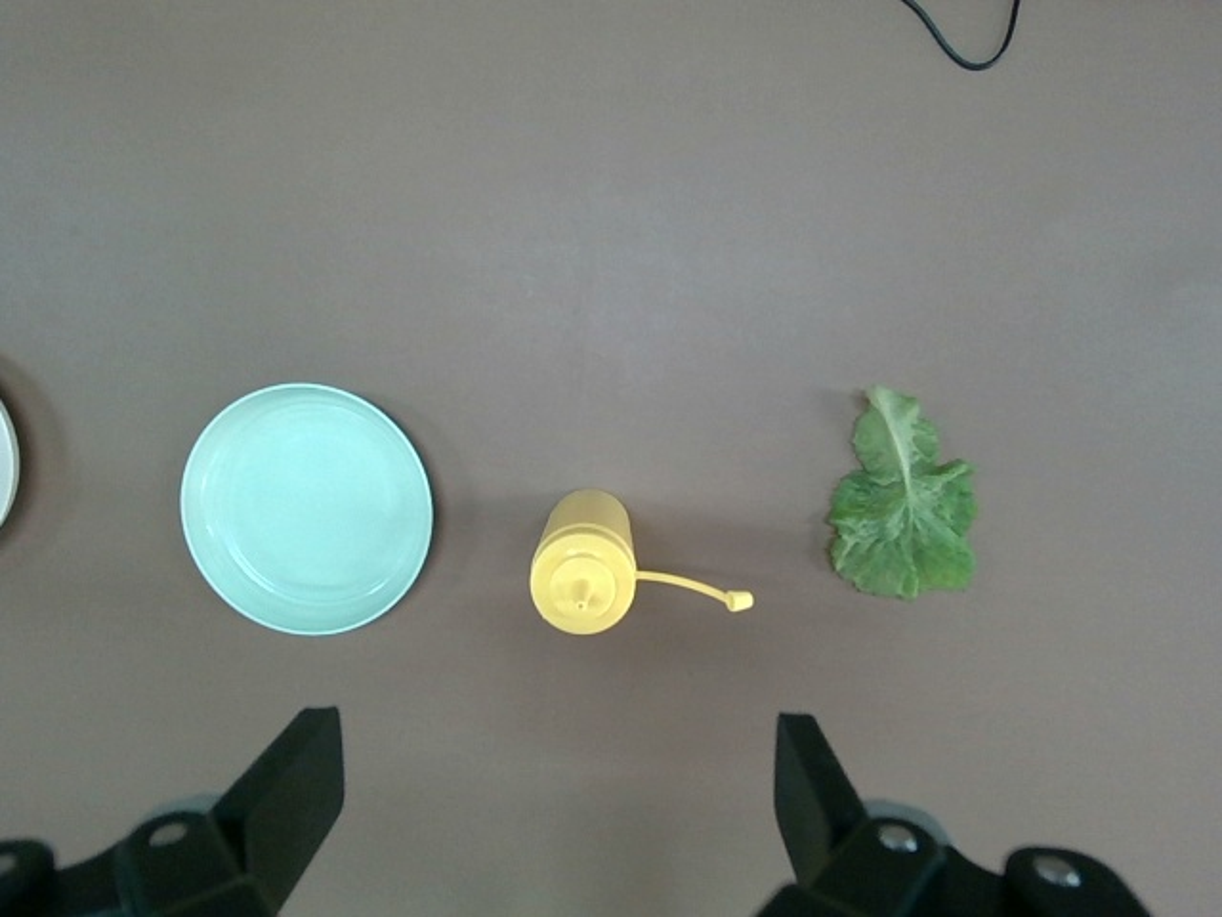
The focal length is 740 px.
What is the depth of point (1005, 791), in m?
0.61
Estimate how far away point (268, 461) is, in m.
0.58
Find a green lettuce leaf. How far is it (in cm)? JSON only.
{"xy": [902, 499], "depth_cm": 56.8}
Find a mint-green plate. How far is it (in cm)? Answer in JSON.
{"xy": [308, 507], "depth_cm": 59.1}
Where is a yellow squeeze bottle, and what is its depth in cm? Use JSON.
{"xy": [581, 562], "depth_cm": 42.4}
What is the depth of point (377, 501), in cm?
58.8
